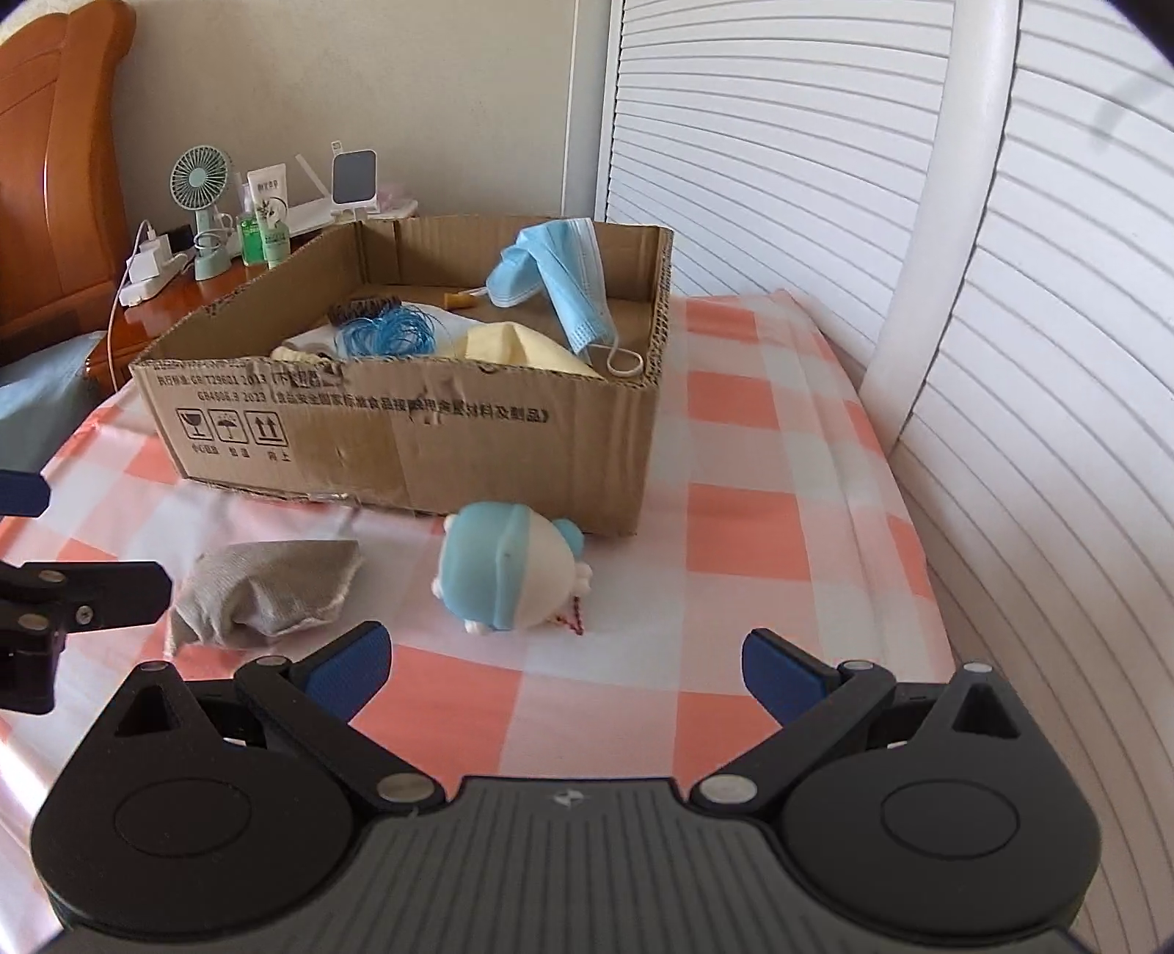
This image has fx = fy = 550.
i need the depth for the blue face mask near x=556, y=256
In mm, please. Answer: About 290 millimeters.
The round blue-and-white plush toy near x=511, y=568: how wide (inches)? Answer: Roughly 2.2 inches.
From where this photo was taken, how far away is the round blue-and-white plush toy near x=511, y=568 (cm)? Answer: Depth: 17.8 centimeters.
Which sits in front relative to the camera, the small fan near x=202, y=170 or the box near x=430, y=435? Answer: I'd say the box.
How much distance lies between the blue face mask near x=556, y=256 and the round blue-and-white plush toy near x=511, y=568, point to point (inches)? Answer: About 7.7 inches.
